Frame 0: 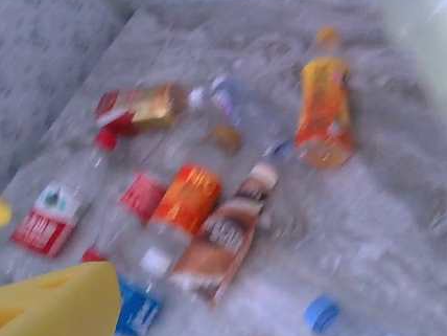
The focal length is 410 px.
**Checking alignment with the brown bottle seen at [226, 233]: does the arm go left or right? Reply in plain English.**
The answer is left.

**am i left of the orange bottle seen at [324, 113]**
Yes.

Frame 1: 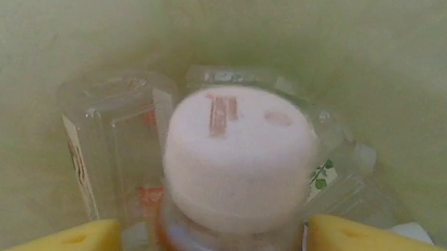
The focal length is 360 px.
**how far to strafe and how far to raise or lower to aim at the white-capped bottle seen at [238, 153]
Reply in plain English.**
Translate 0.5 centimeters right and 2.8 centimeters up.

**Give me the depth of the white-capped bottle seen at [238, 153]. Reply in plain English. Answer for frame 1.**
Its depth is about 7.7 centimeters.

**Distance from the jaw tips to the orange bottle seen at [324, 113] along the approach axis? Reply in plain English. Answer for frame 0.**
About 35.5 centimeters along the axis.

